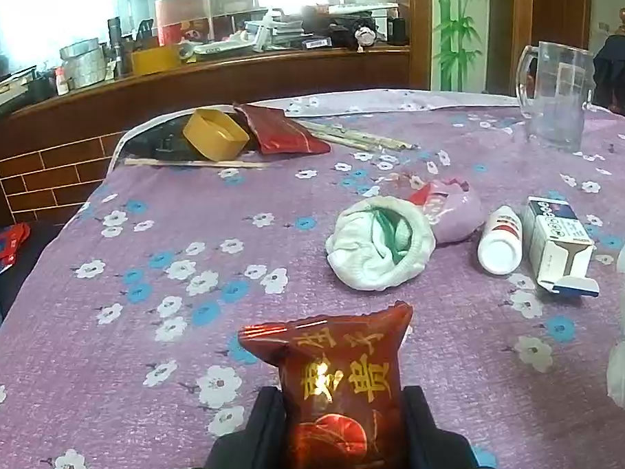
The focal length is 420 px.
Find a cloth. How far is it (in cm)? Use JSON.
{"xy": [380, 243], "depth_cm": 25.5}
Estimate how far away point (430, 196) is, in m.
0.296
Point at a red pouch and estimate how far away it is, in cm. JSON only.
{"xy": [346, 467], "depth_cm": 9.3}
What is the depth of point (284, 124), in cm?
50.4
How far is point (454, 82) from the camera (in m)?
0.993
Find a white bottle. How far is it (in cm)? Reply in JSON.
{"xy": [502, 234], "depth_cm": 26.0}
